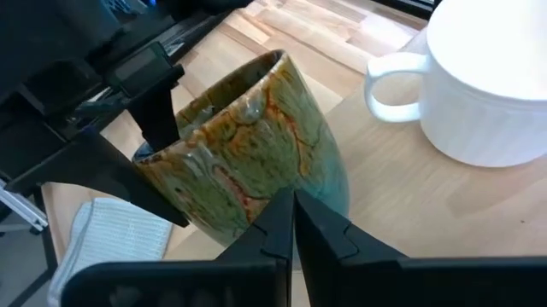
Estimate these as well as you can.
### If a vertical line swept across the image from left to right, which would it hit last: the olive-brown mug located at (247, 144) or the white handled mug located at (487, 85)? Answer in JSON.
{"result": "the white handled mug"}

### Taking horizontal pixel position as a number rising toward the right, does the olive-brown mug located at (247, 144) score higher than the white handled mug located at (487, 85)? Answer in JSON.
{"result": "no"}

